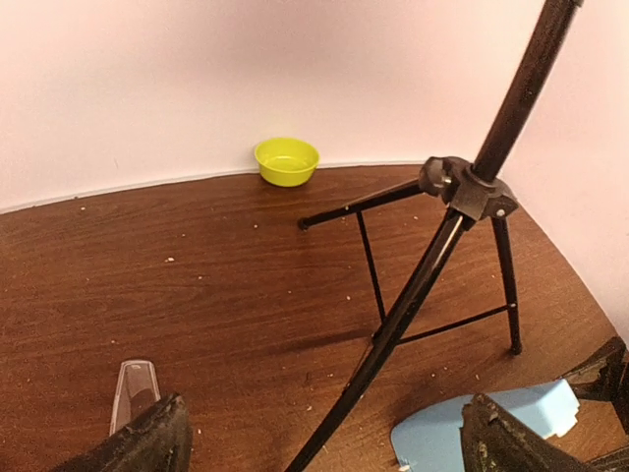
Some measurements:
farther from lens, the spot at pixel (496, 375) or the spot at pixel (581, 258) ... The spot at pixel (581, 258).
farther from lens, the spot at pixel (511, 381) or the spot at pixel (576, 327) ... The spot at pixel (576, 327).
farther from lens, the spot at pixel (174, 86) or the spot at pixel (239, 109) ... The spot at pixel (239, 109).
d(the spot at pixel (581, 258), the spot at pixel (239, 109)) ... 788 mm.
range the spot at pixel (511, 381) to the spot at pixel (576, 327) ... 213 mm.
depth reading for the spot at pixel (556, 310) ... 486 mm.
